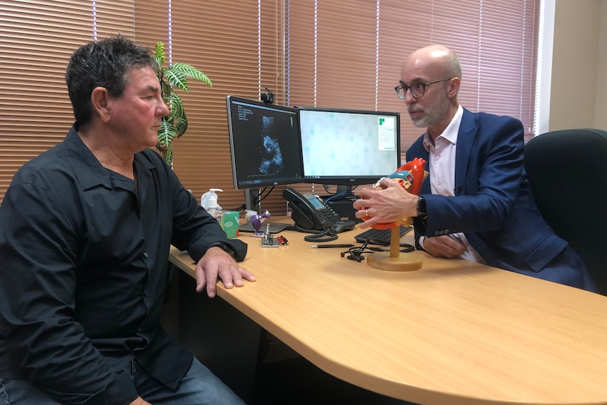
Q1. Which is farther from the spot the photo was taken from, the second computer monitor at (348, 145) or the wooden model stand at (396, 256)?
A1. The second computer monitor

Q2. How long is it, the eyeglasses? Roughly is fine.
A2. 0.2 m

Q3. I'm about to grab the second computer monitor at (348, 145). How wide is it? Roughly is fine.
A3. 0.4 m

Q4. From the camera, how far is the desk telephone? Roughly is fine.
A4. 2.0 m

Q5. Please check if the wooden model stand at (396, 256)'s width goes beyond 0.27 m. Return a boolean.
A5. False

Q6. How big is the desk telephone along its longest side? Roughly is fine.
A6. 0.3 m

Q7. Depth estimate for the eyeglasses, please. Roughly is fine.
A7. 1.9 m

